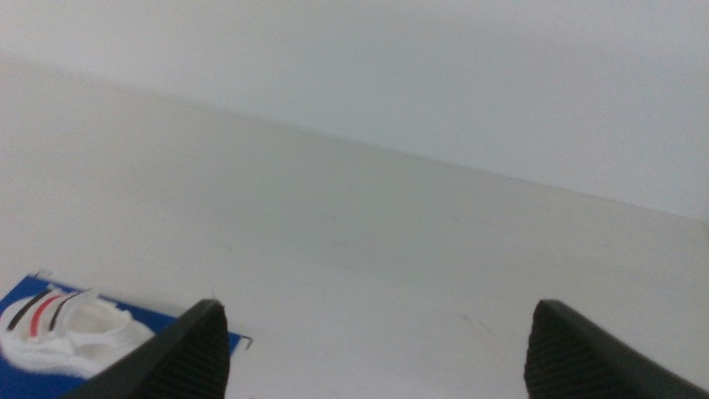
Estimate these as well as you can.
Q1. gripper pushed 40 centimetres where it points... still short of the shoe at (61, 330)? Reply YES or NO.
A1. NO

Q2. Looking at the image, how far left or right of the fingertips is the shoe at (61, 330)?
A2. left: 8.3 inches

